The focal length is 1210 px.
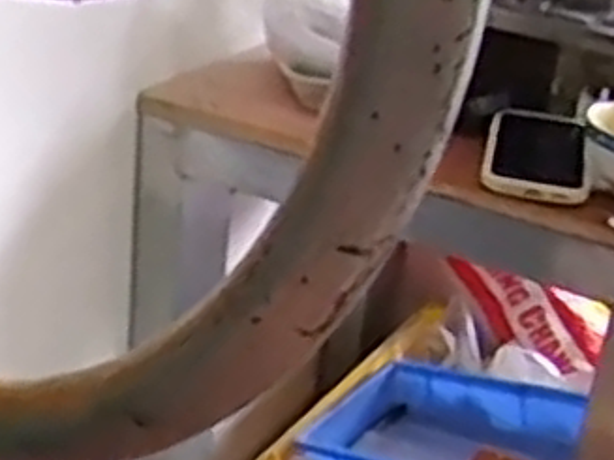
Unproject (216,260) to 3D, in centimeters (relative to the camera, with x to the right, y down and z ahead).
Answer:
(-9.2, 3.1, 124.0)

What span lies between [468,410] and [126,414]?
3.755 ft

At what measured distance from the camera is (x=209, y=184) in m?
1.122

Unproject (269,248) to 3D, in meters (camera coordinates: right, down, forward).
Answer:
(-0.009, 0.005, 0.301)

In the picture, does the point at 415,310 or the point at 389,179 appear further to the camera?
the point at 415,310

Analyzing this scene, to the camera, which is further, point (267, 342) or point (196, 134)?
point (196, 134)

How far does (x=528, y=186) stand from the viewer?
937 millimetres

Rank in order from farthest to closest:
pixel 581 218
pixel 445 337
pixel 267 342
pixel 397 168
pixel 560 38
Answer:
pixel 445 337 → pixel 560 38 → pixel 581 218 → pixel 267 342 → pixel 397 168

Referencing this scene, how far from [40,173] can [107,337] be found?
0.650 feet

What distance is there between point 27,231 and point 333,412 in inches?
18.35

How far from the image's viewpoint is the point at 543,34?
1.069 m

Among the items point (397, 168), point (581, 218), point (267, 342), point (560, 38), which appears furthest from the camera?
point (560, 38)

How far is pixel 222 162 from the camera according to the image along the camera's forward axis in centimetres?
108.2

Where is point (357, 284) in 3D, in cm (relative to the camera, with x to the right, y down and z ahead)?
(1.3, 1.4, 30.0)

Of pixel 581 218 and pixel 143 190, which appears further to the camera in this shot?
pixel 143 190

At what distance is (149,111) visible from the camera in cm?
109.3

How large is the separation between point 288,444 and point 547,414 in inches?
12.08

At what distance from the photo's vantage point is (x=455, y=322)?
5.126ft

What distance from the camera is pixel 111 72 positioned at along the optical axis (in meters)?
1.088

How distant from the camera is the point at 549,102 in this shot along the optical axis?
1.076 meters

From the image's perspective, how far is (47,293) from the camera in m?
1.225

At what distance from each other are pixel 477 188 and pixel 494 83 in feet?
0.515

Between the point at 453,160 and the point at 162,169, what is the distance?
0.291 m
